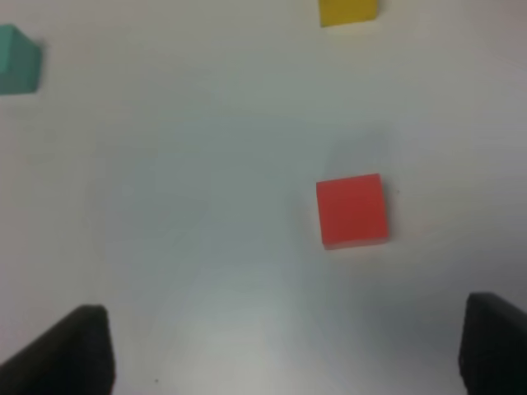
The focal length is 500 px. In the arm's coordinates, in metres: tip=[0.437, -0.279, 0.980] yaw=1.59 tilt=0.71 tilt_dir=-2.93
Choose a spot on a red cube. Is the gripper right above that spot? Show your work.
Red cube: pixel (353, 211)
Spot straight below the gripper: (312, 342)
Offset right in the image ≈ 0.029 m
Offset up in the image ≈ 0.076 m
Image right, in the arm's axes = (cos(yaw), sin(yaw)) = (cos(1.59), sin(1.59)) = (-0.019, 1.000)
Image up, in the arm's axes = (-sin(yaw), cos(yaw)) = (-1.000, -0.019)
Move = offset right * image right + offset up * image up = 0.029 * (-0.019, 1.000) + 0.076 * (-1.000, -0.019) = (-0.077, 0.028) m
Target = tip + move = (0.437, -0.279) + (-0.077, 0.028) = (0.360, -0.251) m
Length of the move = sqrt((-0.077)^2 + 0.028^2) = 0.082 m
Lined up (within 0.02 m)? 0.082 >= 0.02, so no
